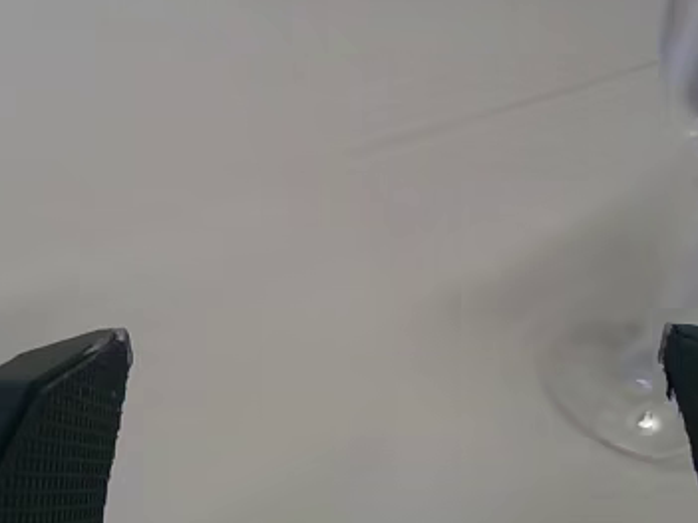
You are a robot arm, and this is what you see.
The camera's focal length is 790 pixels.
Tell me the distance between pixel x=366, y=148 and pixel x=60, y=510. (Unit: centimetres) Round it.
The distance is about 32 cm.
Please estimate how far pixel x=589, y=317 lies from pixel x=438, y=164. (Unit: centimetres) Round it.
Best guess: 12 cm.
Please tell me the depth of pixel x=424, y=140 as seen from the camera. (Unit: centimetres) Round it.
Maybe 40 cm.
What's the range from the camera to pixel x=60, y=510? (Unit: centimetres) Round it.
I'd estimate 8 cm.
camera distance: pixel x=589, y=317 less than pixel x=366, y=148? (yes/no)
yes
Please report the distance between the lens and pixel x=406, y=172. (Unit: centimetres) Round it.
Around 37 cm.
